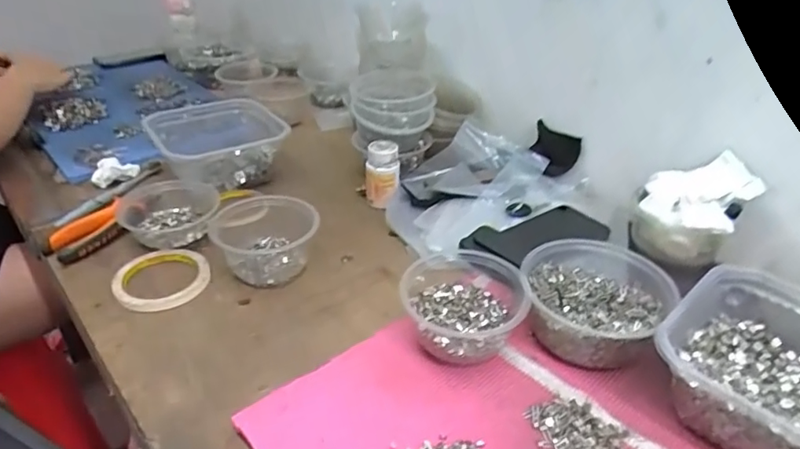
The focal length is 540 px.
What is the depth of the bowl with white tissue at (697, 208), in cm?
61.7
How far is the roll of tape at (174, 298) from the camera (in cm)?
59.6
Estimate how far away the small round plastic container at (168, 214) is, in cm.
67.9
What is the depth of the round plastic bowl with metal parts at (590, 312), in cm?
52.5
